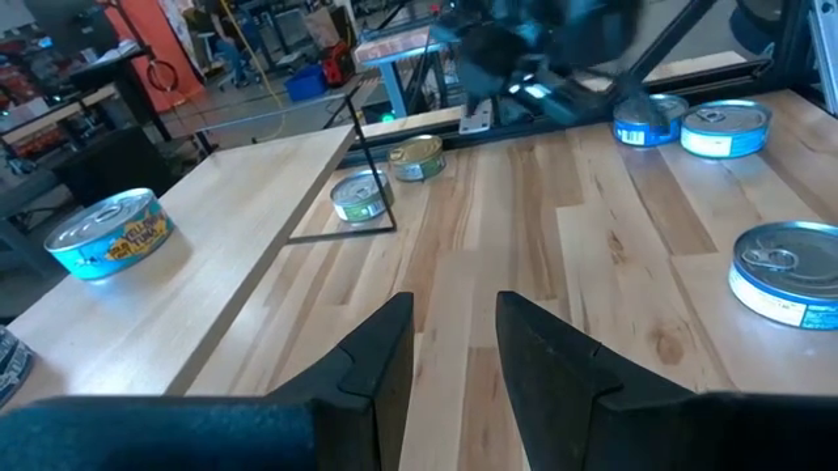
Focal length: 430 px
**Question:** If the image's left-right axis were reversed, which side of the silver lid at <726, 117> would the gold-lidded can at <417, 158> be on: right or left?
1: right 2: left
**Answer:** 1: right

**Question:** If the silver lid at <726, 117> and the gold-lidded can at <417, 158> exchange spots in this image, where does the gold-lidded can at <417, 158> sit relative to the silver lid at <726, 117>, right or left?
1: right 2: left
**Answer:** 1: right

